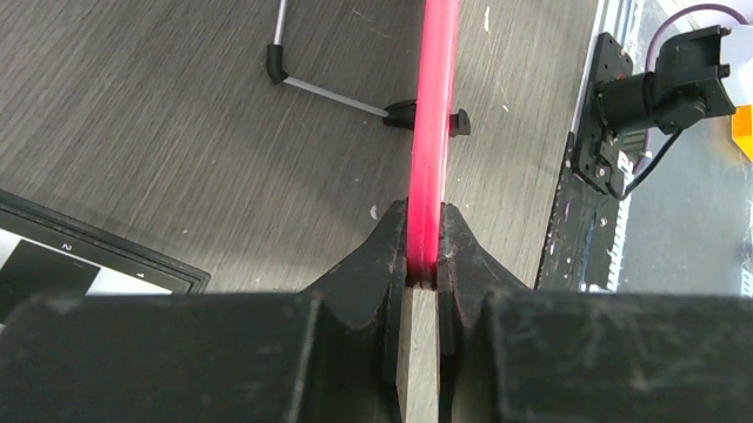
Q: how far are the fingertips from the pink bar?
A) 23 centimeters B) 3 centimeters C) 6 centimeters D) 12 centimeters
C
